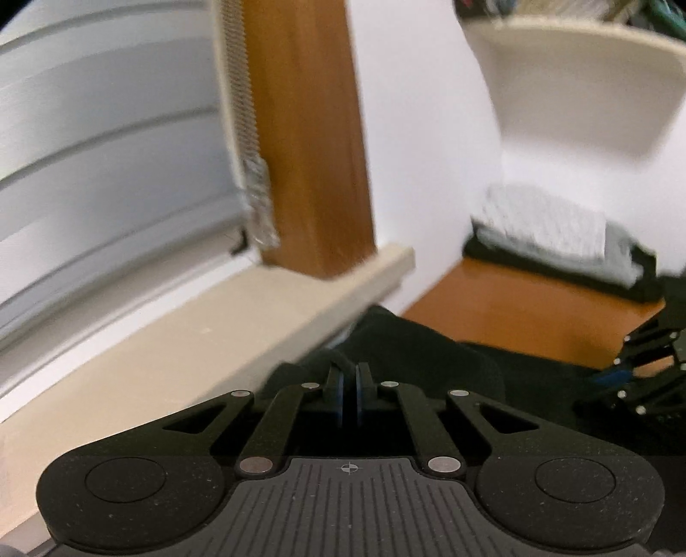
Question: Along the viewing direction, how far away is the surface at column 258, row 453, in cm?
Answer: About 6.2cm

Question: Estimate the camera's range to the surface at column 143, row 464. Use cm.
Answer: About 5.1cm

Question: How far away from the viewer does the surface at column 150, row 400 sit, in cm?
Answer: About 17.6cm

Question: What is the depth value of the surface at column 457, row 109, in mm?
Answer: About 477mm

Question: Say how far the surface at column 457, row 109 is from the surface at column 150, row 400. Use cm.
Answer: About 58.7cm

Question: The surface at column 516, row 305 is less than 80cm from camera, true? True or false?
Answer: True

